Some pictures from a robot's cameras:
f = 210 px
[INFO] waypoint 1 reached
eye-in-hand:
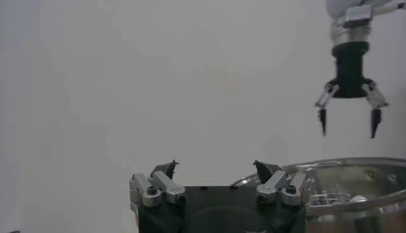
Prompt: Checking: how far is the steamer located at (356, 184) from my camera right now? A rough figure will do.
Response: 16 inches

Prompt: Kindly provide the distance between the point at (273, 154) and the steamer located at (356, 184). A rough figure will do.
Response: 12 inches

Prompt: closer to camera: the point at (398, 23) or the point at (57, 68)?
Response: the point at (57, 68)

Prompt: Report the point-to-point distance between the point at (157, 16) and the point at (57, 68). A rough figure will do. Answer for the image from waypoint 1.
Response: 14 inches

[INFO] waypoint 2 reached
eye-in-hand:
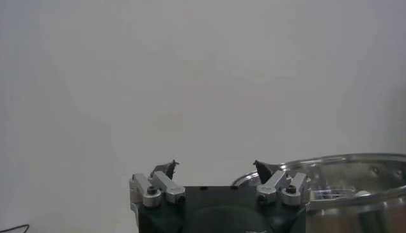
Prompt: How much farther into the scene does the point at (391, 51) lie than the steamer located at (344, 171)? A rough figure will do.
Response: 13 inches

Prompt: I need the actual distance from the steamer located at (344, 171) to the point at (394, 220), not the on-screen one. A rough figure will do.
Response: 9 inches

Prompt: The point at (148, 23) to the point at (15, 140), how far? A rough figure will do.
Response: 21 inches

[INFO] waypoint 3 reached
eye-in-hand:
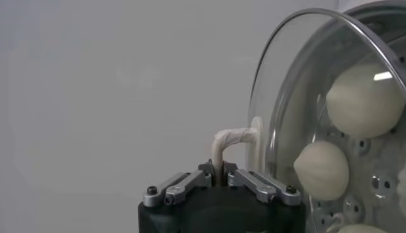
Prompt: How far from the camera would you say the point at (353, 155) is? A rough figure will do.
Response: 10 inches

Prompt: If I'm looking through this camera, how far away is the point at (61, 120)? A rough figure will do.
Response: 20 inches

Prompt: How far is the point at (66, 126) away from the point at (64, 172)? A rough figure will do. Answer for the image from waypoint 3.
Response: 5 inches

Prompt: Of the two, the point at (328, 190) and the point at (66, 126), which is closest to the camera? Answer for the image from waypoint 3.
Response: the point at (328, 190)

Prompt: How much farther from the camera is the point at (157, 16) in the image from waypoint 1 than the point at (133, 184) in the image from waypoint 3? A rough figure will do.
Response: 7 inches

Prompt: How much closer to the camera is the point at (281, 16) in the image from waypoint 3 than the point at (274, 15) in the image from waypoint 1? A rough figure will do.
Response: 9 inches

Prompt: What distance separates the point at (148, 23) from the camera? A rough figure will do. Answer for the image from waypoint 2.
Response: 27 inches

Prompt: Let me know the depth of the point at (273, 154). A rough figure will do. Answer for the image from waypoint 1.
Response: 27 inches

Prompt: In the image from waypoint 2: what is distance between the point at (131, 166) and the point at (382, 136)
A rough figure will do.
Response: 34 inches

